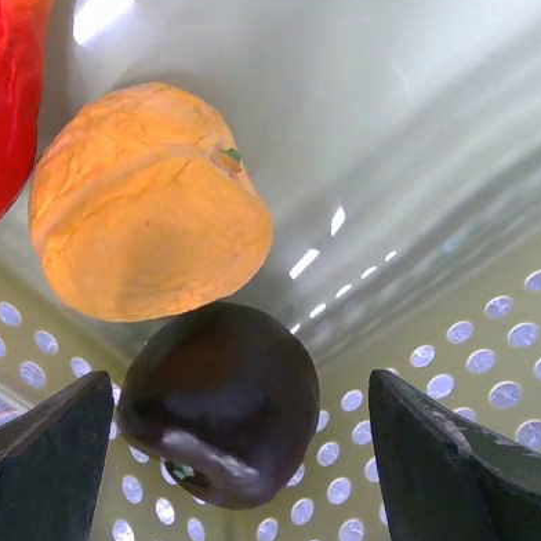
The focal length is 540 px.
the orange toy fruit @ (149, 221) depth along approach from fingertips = 0.7 inches
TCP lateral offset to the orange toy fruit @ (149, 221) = 0.8 inches to the left
